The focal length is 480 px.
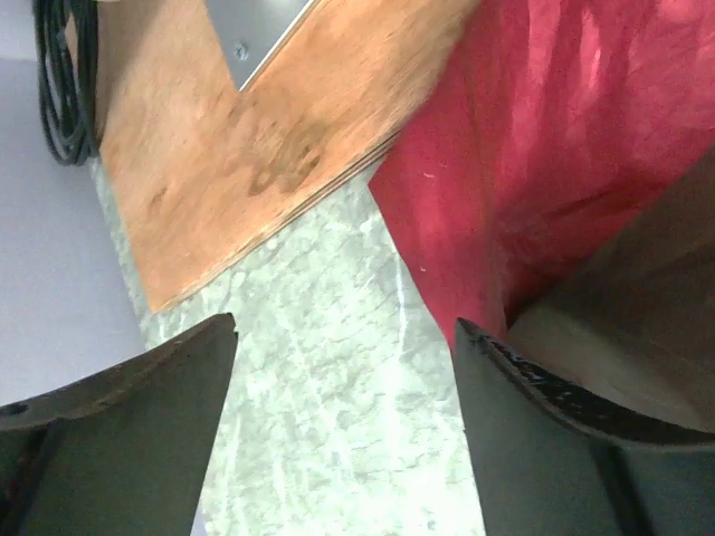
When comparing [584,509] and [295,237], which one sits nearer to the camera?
[584,509]

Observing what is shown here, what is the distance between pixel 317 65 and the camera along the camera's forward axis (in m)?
0.185

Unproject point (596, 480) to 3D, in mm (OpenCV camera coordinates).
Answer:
(30, 26, 59)

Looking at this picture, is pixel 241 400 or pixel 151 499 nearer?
pixel 151 499

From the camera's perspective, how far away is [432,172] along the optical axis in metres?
0.156

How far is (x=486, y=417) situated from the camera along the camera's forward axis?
10.9cm

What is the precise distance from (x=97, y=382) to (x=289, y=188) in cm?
13.1

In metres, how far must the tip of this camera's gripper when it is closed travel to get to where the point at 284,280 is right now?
0.097

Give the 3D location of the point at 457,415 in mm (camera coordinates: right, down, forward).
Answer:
(37, 55, 179)

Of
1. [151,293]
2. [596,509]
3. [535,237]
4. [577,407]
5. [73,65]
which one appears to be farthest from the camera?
[73,65]

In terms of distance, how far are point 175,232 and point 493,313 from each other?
202 millimetres

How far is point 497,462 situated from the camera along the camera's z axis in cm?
10.0

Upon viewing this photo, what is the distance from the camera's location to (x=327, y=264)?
216 millimetres

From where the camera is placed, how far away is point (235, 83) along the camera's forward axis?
0.712ft

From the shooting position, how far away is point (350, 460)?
227mm

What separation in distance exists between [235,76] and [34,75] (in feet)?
1.085

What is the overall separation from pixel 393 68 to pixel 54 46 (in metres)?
0.341

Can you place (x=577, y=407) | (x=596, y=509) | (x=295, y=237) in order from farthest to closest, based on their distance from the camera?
(x=295, y=237)
(x=577, y=407)
(x=596, y=509)

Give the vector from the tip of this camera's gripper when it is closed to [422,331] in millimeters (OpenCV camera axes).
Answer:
(29, 6, 35)

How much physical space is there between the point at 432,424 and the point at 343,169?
0.105m

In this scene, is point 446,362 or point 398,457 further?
point 398,457

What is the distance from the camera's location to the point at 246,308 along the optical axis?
269 millimetres

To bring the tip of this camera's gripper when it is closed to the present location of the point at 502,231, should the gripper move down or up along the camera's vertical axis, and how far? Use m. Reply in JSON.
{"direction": "up", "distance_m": 0.029}

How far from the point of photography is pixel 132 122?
300 millimetres

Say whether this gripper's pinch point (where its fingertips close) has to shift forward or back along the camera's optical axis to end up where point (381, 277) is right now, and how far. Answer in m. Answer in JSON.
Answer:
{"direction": "forward", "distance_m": 0.046}

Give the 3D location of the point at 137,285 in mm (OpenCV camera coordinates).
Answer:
(-168, 13, 371)
